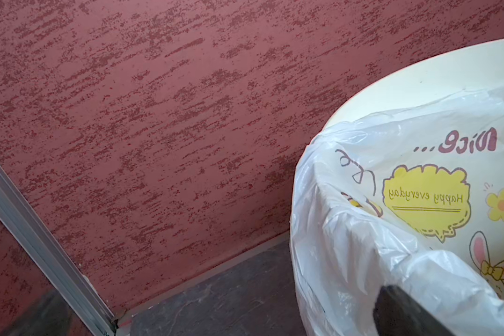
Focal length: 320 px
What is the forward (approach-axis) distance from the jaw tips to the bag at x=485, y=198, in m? 0.187 metres
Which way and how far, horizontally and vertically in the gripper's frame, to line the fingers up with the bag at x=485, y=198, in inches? right: 10.4 inches and down: 4.5 inches
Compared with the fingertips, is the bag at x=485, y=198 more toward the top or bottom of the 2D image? top
